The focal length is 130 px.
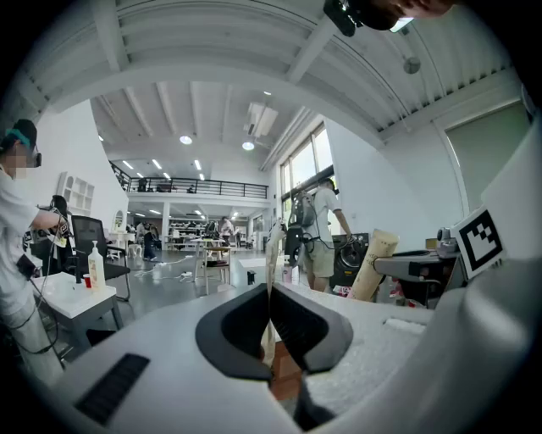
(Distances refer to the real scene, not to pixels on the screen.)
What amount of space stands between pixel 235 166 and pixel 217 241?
211.56 inches

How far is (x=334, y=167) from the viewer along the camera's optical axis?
2.796 metres

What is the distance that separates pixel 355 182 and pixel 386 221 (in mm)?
1006

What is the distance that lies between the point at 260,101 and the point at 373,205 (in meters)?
5.069

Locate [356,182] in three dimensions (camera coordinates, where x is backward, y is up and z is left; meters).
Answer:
(-2.270, 0.726, -1.766)

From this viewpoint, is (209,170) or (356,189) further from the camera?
(209,170)

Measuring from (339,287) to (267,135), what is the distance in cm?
619.0

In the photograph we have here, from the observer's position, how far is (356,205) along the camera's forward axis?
2291mm

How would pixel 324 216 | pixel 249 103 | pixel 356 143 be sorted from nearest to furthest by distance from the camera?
1. pixel 324 216
2. pixel 356 143
3. pixel 249 103

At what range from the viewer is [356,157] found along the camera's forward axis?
7.378 feet

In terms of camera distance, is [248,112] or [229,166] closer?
[248,112]

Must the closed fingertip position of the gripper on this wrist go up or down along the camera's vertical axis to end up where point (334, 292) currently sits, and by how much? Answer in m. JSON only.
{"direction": "down", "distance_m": 1.051}

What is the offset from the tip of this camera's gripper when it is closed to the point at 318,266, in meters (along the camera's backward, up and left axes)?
(-1.107, -0.439, -0.489)

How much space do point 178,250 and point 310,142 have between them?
7.229m

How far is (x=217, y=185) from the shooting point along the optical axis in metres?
6.097

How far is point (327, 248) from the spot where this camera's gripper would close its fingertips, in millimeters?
1257

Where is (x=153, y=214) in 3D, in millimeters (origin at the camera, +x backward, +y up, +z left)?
(-5443, 185, 6175)

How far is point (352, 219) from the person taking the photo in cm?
235.9

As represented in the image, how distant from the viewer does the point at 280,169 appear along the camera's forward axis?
241.17 inches

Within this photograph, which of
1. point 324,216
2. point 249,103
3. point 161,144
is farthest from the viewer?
point 161,144

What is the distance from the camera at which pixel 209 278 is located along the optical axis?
85.40 inches

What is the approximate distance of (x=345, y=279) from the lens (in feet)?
5.683

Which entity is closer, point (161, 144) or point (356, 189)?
point (356, 189)

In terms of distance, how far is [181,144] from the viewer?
542.9cm

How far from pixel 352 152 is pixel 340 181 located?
0.709 metres

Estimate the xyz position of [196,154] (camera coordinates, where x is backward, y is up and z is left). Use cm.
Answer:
(-583.5, 336.4, 385.6)

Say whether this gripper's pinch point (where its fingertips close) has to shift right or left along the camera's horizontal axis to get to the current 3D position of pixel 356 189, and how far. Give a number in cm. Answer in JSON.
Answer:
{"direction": "right", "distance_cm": 173.8}
